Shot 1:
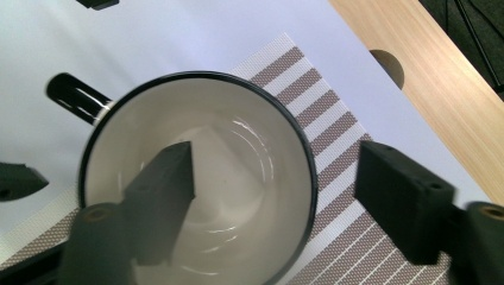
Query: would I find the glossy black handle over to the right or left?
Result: left
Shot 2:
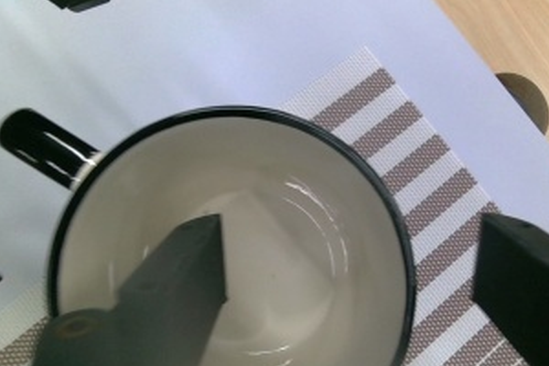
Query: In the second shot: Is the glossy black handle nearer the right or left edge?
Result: left
